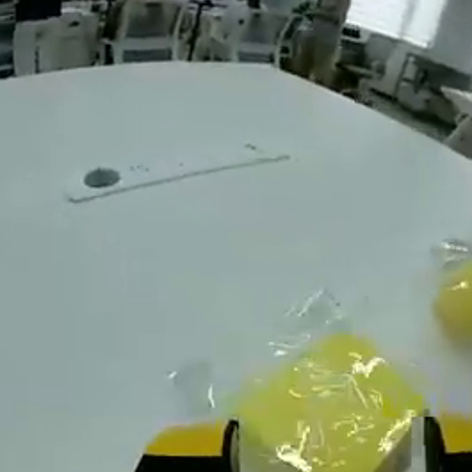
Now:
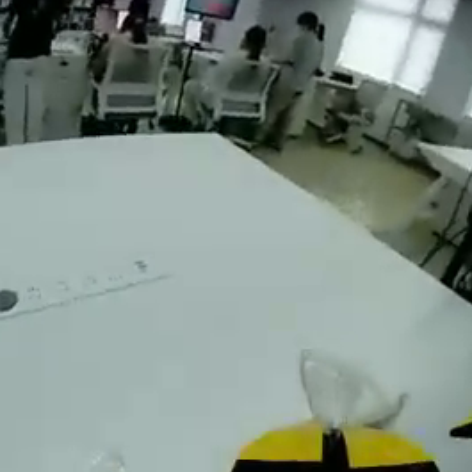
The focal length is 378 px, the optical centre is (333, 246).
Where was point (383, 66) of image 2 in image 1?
[390, 22]
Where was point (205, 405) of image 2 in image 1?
[375, 260]
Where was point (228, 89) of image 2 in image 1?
[243, 42]
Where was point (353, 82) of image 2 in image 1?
[361, 37]
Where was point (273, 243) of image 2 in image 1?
[366, 141]
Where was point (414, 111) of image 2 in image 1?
[422, 64]
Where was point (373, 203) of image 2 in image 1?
hidden
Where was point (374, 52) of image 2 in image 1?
[380, 8]
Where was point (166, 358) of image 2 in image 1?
[317, 221]
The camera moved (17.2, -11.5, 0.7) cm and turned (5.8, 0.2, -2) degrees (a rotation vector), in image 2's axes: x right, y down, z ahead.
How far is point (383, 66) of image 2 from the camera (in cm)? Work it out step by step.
Match in image 1: (390, 22)
Lens distortion: too large to triangulate
Estimated depth ≈ 494.5 cm
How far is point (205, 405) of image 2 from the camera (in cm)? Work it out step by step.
Match in image 1: (375, 260)
Lens distortion: too large to triangulate
Estimated depth ≈ 35.5 cm
